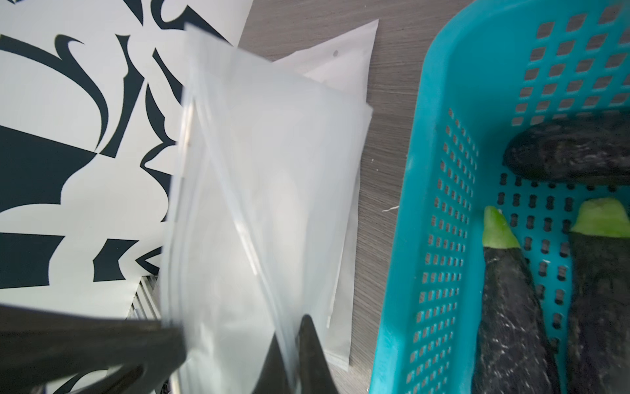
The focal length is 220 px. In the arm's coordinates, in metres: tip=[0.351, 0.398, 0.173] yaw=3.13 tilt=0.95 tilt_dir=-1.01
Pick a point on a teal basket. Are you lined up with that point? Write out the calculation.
Teal basket: at (526, 62)
Going straight down, the gripper lands at: (400, 295)
Gap right in the picture: about 0.104 m
Gap up in the picture: about 0.132 m
Picture right, in the arm's axes = (cos(yaw), sin(yaw)) = (cos(3.13), sin(3.13)) = (-1.000, 0.012)
Picture up, in the arm's axes = (-sin(yaw), cos(yaw)) = (-0.012, -1.000)
Move = gap right * picture right + gap up * picture up = 0.104 * (-1.000, 0.012) + 0.132 * (-0.012, -1.000) = (-0.106, -0.131) m
New position = tip + move = (0.351, 0.398) + (-0.106, -0.131) = (0.245, 0.267) m
Length of the move = sqrt((-0.106)^2 + (-0.131)^2) = 0.169 m
Lined up (within 0.02 m)? 0.169 >= 0.02, so no
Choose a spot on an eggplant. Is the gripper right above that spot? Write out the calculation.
Eggplant: at (515, 361)
Going straight down, the gripper lands at: (400, 295)
Gap right in the picture: about 0.072 m
Gap up in the picture: about -0.027 m
Picture right, in the arm's axes = (cos(yaw), sin(yaw)) = (cos(3.13), sin(3.13)) = (-1.000, 0.012)
Picture up, in the arm's axes = (-sin(yaw), cos(yaw)) = (-0.012, -1.000)
Move = gap right * picture right + gap up * picture up = 0.072 * (-1.000, 0.012) + (-0.027) * (-0.012, -1.000) = (-0.072, 0.028) m
New position = tip + move = (0.351, 0.398) + (-0.072, 0.028) = (0.279, 0.426) m
Length of the move = sqrt((-0.072)^2 + 0.028^2) = 0.077 m
Lined up (within 0.02 m)? 0.077 >= 0.02, so no
